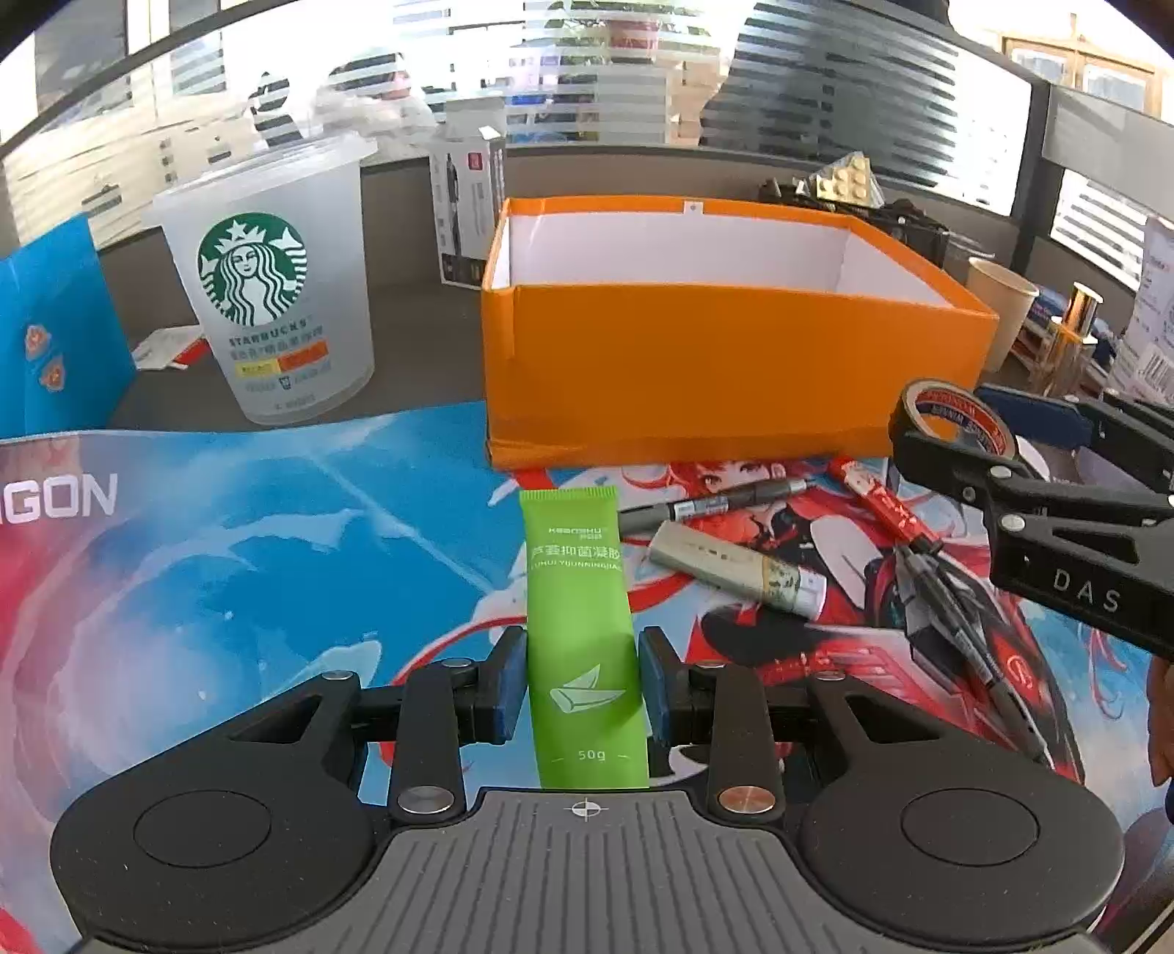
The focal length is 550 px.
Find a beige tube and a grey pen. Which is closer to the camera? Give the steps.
Beige tube: at (734, 569), depth ≈ 23.0 cm
Grey pen: at (712, 506), depth ≈ 26.4 cm
Compare the depths: 23.0 < 26.4
Closer: beige tube
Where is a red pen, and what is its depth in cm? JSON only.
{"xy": [884, 510], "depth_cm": 25.7}
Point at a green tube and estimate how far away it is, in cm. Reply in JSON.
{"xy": [580, 624], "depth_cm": 14.6}
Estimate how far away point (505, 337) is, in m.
0.23
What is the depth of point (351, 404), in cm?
34.4
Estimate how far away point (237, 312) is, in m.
0.26
